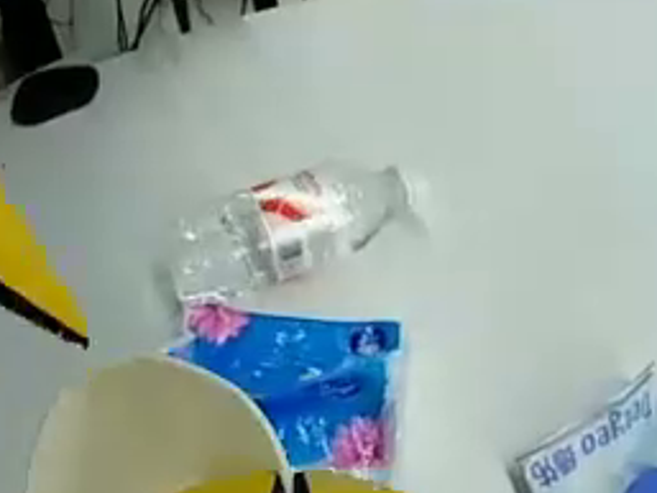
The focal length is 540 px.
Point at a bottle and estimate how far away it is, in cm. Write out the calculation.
Pixel: (277, 231)
Opposite edges: (173, 265), (408, 187)
Span in the image = sqrt((408 - 173)^2 + (265 - 187)^2) = 248 px
Actual span ≈ 15.7 cm
Distance from the camera = focal length * actual span / span in the image = 540 * 15.7 / 248 = 34.2 cm
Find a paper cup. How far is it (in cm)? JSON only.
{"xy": [152, 425], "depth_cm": 12.5}
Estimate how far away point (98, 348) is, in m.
0.330
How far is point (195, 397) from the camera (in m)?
0.125
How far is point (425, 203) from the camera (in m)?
0.380
